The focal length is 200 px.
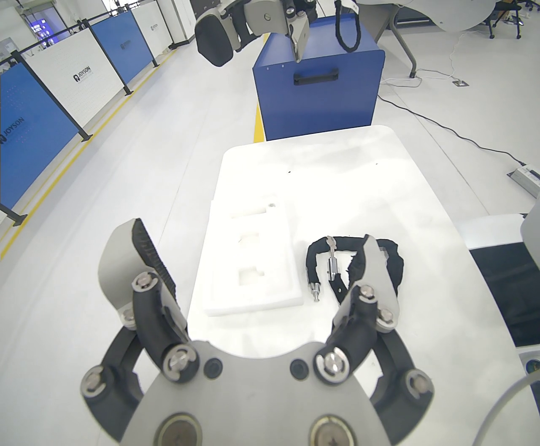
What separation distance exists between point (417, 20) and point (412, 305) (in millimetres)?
4705

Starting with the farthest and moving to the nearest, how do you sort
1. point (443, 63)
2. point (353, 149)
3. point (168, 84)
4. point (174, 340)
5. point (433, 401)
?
point (168, 84)
point (443, 63)
point (353, 149)
point (433, 401)
point (174, 340)

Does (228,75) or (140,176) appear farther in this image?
(228,75)

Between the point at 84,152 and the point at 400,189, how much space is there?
3.433m

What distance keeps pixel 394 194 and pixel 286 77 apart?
0.507 m

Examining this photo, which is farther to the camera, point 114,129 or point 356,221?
point 114,129

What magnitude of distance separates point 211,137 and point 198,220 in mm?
1048

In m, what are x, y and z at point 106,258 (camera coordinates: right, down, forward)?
(-0.070, 0.014, 0.090)

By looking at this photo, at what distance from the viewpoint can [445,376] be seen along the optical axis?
286 millimetres

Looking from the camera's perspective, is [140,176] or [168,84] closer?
[140,176]

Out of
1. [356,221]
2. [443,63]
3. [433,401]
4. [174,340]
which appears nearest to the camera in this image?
[174,340]

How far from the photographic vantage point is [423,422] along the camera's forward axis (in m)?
0.261

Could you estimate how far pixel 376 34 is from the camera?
1774 mm

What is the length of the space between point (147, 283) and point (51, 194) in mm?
3031

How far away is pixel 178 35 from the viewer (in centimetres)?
459.4

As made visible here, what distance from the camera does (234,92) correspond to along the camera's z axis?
253.8 centimetres

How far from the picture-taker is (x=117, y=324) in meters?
1.098

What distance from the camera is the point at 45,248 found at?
1586 mm

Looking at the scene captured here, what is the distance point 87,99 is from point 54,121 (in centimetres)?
70.7

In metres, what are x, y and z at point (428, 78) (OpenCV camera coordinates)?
(1.767, -1.534, 1.926)

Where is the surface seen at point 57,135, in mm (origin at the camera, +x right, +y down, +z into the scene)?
(-2557, -1159, 2379)

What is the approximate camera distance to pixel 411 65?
2.120m

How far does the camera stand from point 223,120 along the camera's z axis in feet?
7.183
